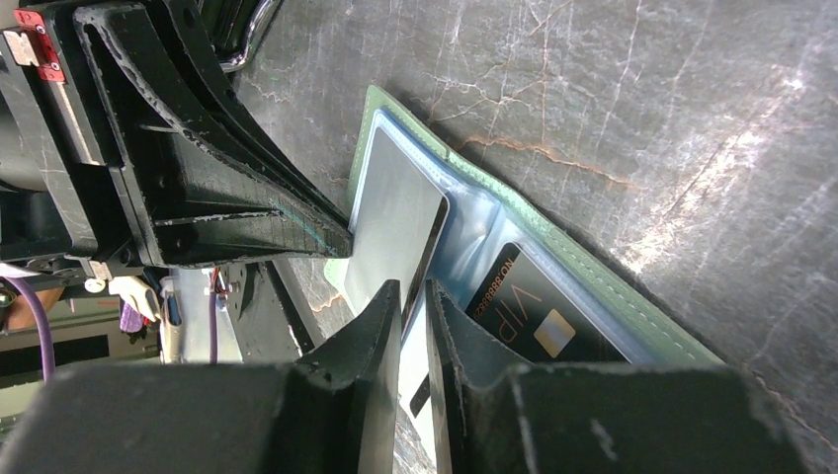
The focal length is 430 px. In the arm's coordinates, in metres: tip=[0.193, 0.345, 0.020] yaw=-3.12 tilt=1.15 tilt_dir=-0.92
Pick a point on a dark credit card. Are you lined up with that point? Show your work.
Dark credit card: at (522, 308)
Spot straight below the gripper: (441, 283)
Error right in the picture ≈ 0.043 m
Error up in the picture ≈ -0.001 m
Picture right, in the arm's axes = (cos(yaw), sin(yaw)) = (cos(-3.12), sin(-3.12)) = (-1.000, -0.022)
Picture up, in the arm's axes = (-sin(yaw), cos(yaw)) = (0.022, -1.000)
Move = error right * picture right + error up * picture up = 0.043 * (-1.000, -0.022) + (-0.001) * (0.022, -1.000) = (-0.043, 0.000) m
New position = tip + move = (0.193, 0.345) + (-0.043, 0.000) = (0.150, 0.345) m
Distance to move = sqrt((-0.043)^2 + 0.000^2) = 0.043 m
Lined up (within 0.02 m)? 0.043 >= 0.02, so no
